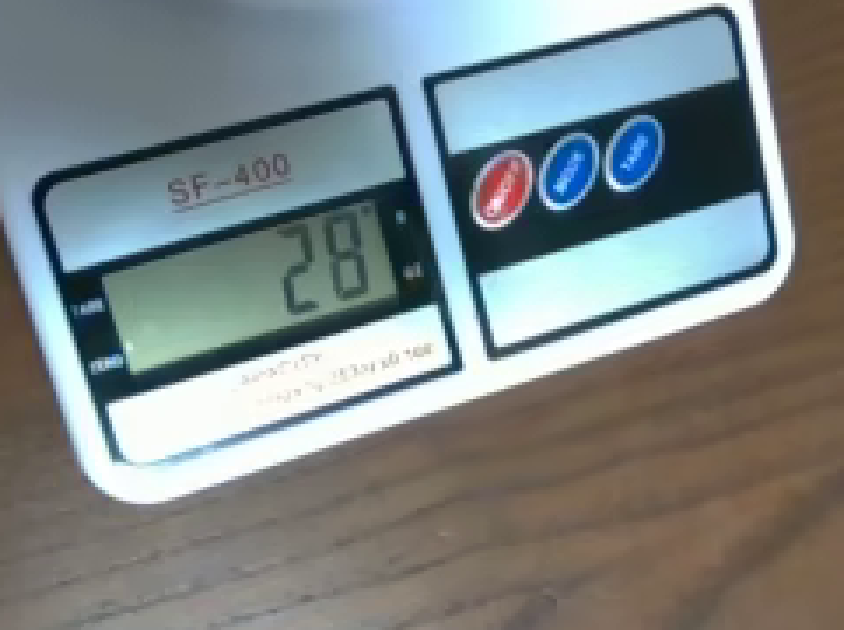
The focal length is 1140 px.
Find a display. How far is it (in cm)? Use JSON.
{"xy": [222, 295], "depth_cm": 20.6}
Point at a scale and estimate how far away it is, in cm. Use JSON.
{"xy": [369, 99], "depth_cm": 20.9}
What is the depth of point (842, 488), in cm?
26.1
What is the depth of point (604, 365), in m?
0.24
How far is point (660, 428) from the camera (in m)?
0.25
